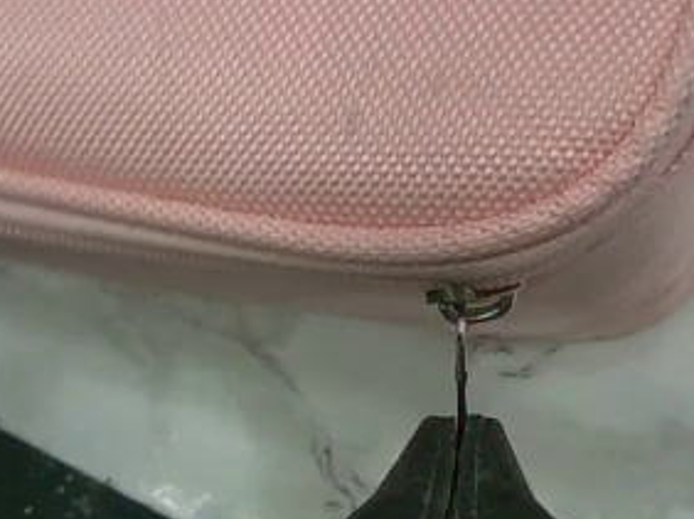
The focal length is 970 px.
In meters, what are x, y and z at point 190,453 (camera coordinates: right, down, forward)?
(-0.036, 0.046, 0.235)

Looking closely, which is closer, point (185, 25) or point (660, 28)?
point (660, 28)

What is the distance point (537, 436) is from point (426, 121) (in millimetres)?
106

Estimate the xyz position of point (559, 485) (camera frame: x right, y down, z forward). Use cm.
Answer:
(4.6, 4.9, 20.3)

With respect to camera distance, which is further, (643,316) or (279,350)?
(279,350)

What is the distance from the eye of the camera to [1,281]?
265mm

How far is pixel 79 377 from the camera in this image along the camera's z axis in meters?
0.25

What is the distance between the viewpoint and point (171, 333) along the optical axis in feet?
0.80

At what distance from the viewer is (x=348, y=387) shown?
225 mm

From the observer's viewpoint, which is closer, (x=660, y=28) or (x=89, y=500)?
(x=660, y=28)

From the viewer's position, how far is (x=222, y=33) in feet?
0.45

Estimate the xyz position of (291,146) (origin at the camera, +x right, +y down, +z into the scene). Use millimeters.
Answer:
(-7, -14, 128)

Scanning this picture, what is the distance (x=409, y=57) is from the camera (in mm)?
127

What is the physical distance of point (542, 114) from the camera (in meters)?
0.12

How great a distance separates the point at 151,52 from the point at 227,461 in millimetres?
119

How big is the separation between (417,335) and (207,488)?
0.06m

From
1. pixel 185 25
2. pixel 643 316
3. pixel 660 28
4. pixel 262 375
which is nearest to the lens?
pixel 660 28

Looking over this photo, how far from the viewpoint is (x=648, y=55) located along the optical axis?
0.12 metres

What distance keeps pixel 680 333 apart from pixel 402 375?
6.3 centimetres

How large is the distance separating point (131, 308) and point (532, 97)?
15.5 centimetres

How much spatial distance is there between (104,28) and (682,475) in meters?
0.14

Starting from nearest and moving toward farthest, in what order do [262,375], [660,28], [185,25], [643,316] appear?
[660,28] < [185,25] < [643,316] < [262,375]

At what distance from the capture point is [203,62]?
0.449 feet
